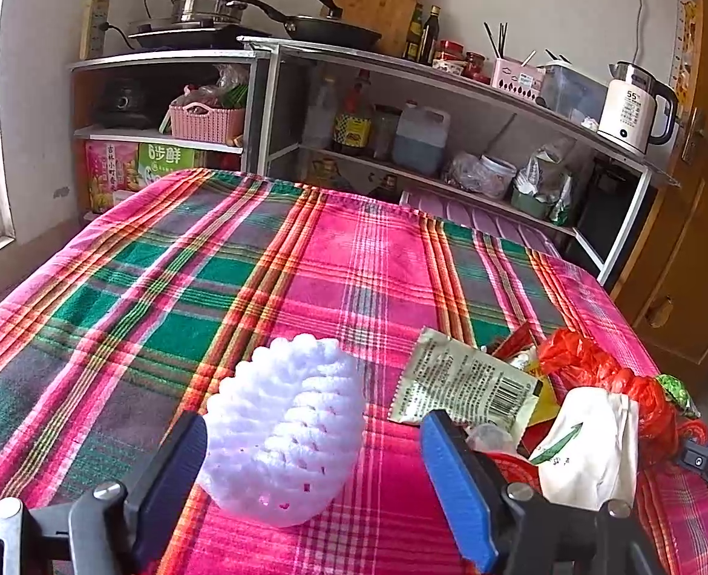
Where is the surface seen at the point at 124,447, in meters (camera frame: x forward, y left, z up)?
(0.134, 0.102, -0.071)

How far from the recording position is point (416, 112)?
3.521ft

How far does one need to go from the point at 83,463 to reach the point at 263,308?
0.150 meters

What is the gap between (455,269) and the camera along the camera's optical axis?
0.356 m

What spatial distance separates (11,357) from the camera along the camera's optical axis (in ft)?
0.479

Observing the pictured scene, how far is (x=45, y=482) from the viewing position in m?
0.103

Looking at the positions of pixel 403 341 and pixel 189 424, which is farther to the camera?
pixel 403 341

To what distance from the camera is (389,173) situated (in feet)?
4.046

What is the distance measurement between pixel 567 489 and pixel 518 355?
9.1 centimetres

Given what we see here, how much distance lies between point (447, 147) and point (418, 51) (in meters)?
0.357

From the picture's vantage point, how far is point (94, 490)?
0.187ft

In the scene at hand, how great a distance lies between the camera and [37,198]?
2.923 feet

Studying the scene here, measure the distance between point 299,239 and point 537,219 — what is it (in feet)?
3.423

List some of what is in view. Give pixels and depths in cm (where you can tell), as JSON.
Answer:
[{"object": "kettle", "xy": [635, 110]}, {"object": "table", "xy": [209, 289], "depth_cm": 24.4}]

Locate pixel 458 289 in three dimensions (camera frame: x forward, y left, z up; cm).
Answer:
(32.4, -9.3, -0.1)

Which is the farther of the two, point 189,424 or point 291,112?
point 291,112

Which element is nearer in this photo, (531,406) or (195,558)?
(195,558)

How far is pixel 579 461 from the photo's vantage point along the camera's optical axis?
14.8 cm
